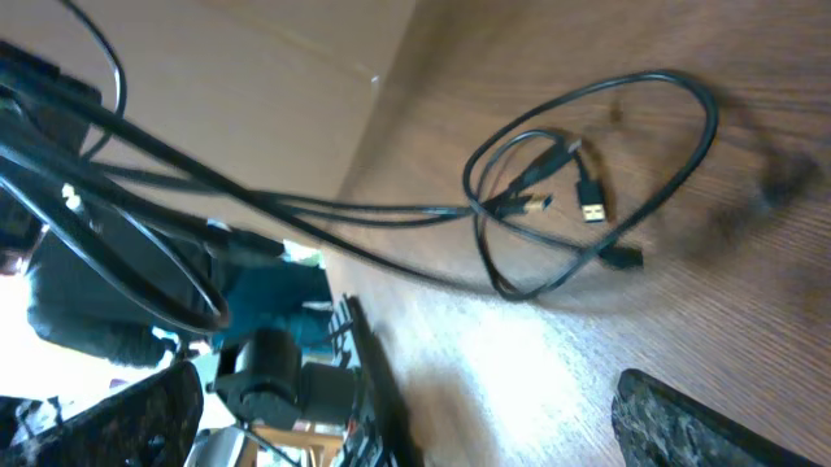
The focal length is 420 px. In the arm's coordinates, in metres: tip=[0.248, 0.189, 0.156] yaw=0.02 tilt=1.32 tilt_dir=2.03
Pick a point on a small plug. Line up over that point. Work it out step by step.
Small plug: pixel (590, 188)
Where the gripper would land: (780, 455)
Gap right in the image ≈ -0.039 m
Gap up in the image ≈ 0.169 m
Image right, in the arm's axes = (cos(yaw), sin(yaw)) = (cos(0.02), sin(0.02)) = (1.000, 0.020)
Image up, in the arm's axes = (-sin(yaw), cos(yaw)) = (-0.020, 1.000)
Move = gap right · image right + gap up · image up = -0.039 · (1.000, 0.020) + 0.169 · (-0.020, 1.000) = (-0.042, 0.168) m
Target = tip + move = (0.248, 0.189) + (-0.042, 0.168) = (0.206, 0.357) m
Distance to move = √((-0.042)² + 0.168²) = 0.173 m
Lined up before the move (within 0.02 m)? 0.173 ≥ 0.02, so no
